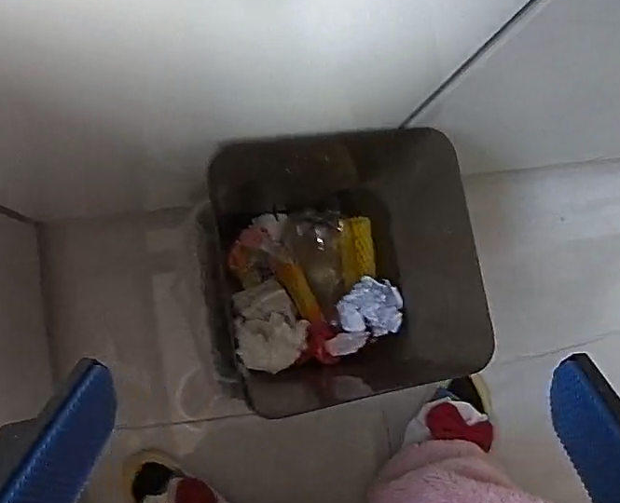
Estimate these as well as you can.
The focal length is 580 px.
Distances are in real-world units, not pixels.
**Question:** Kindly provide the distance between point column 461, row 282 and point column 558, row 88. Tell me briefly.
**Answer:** 167 mm or so.

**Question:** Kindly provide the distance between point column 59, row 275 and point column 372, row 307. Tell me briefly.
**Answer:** 407 mm or so.

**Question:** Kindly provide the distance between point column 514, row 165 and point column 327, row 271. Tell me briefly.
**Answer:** 320 mm or so.

